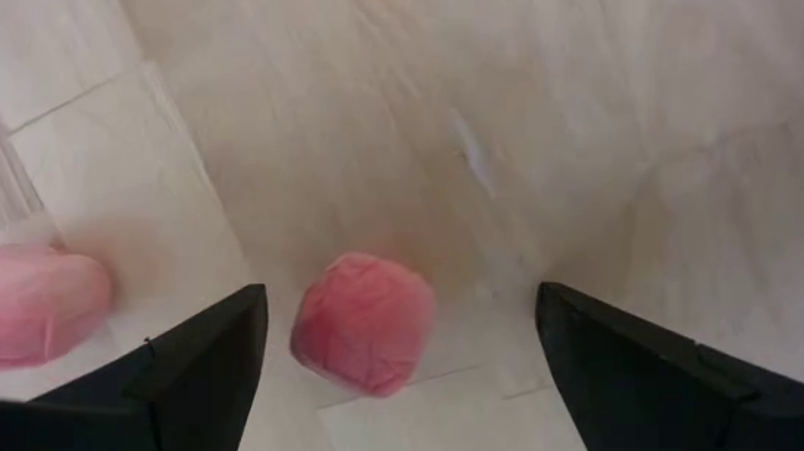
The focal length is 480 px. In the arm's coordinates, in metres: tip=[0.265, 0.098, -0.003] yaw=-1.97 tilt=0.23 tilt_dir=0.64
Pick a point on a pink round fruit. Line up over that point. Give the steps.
Pink round fruit: at (363, 322)
Spot straight below the gripper: (400, 303)
Error right in the picture ~ -0.006 m
Error up in the picture ~ 0.000 m
Picture right, in the arm's axes = (cos(yaw), sin(yaw)) = (cos(-1.97), sin(-1.97)) = (-0.389, -0.921)
Picture up, in the arm's axes = (-sin(yaw), cos(yaw)) = (0.921, -0.389)
Move = error right * picture right + error up * picture up = -0.006 * (-0.389, -0.921) + 0.000 * (0.921, -0.389) = (0.002, 0.006) m
New position = tip + move = (0.265, 0.098) + (0.002, 0.006) = (0.267, 0.104) m
Distance to move = sqrt(0.002**2 + 0.006**2) = 0.006 m
Lined up before the move (within 0.02 m)? 0.006 < 0.02, so yes
